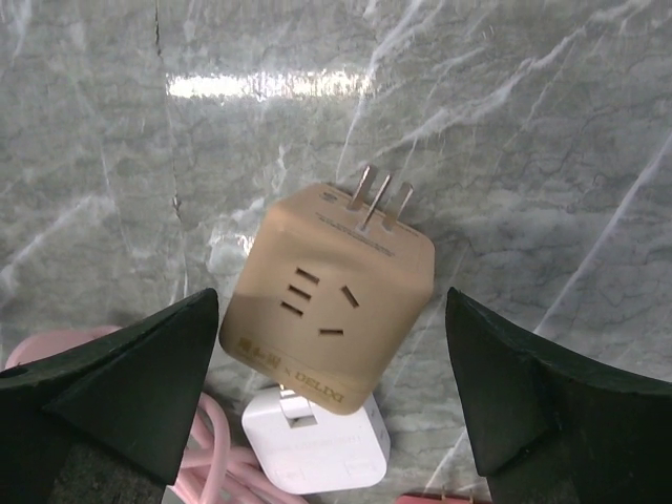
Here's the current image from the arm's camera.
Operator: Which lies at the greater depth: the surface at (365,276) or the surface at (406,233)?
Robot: That's the surface at (406,233).
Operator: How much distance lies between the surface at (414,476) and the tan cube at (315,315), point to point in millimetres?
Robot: Around 134 mm, point to point.
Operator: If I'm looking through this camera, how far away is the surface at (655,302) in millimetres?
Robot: Roughly 159 mm from the viewpoint.
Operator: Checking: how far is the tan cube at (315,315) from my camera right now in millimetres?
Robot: I'd say 127 mm.
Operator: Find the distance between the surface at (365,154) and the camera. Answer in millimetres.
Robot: 166 mm, roughly.
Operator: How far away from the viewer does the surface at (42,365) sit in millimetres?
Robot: Around 83 mm.
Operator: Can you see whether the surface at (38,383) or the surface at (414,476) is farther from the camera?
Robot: The more distant is the surface at (414,476).
